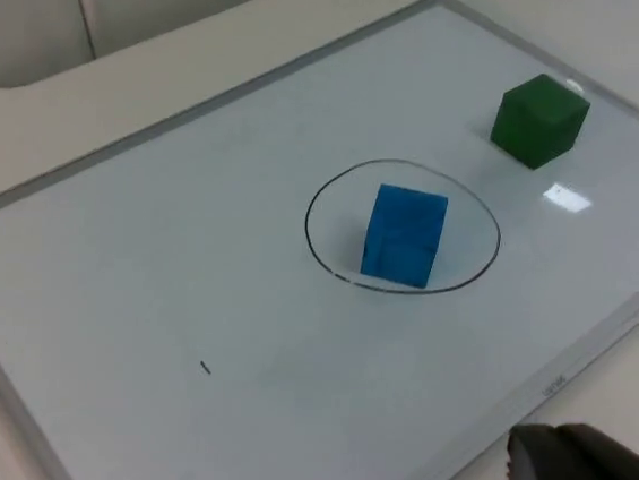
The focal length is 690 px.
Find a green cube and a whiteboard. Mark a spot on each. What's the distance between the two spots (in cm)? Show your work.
Green cube: at (540, 120), depth ≈ 55.0 cm
Whiteboard: at (143, 294), depth ≈ 49.8 cm
Offset across the image ≈ 33.2 cm
Depth offset = 55.0 − 49.8 = 5.2 cm
Straight-line distance = √(offset across the image² + depth offset²) = √(33.2² + 5.2²) = 33.6 cm
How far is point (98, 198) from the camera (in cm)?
55.8
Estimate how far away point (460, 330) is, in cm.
47.9
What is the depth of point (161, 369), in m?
0.459
